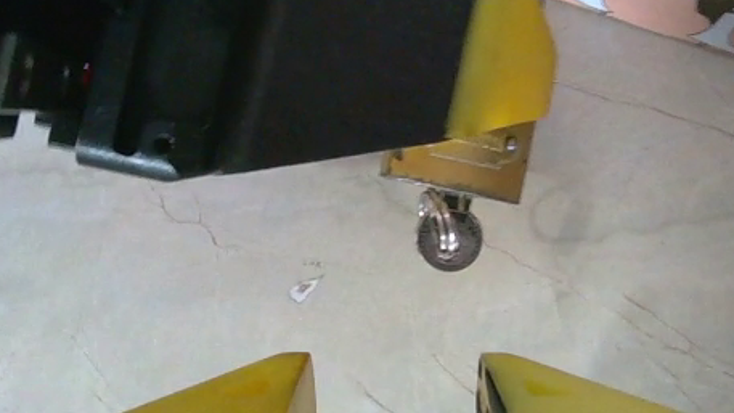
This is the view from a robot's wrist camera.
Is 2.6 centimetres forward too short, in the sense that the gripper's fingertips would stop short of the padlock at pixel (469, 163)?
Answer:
yep
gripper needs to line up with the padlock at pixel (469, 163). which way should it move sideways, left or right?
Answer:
right
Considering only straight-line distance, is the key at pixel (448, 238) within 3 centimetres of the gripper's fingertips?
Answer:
nope
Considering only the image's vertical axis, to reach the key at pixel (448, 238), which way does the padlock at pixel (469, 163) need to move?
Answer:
down
